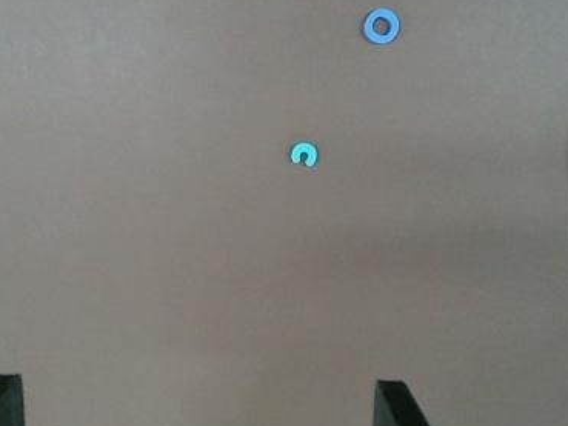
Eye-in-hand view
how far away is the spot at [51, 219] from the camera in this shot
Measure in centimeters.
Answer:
60.6 cm
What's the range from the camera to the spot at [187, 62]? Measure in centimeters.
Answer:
58.0 cm
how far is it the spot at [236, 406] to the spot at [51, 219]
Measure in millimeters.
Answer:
285 mm
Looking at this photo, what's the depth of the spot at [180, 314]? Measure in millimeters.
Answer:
637 mm
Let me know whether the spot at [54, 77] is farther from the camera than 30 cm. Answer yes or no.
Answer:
yes
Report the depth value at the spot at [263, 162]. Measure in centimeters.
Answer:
60.6 cm
